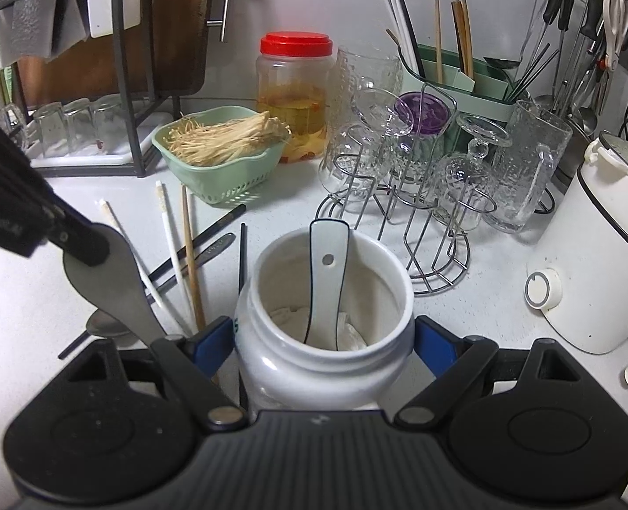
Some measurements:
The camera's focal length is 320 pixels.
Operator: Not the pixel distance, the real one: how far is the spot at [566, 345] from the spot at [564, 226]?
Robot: 12.2 centimetres
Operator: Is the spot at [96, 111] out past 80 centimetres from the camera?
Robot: no
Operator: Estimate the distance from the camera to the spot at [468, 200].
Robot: 29.8 centimetres
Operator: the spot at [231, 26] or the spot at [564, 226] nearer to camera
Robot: the spot at [564, 226]
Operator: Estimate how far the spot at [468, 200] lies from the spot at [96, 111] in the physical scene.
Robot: 48.5 centimetres
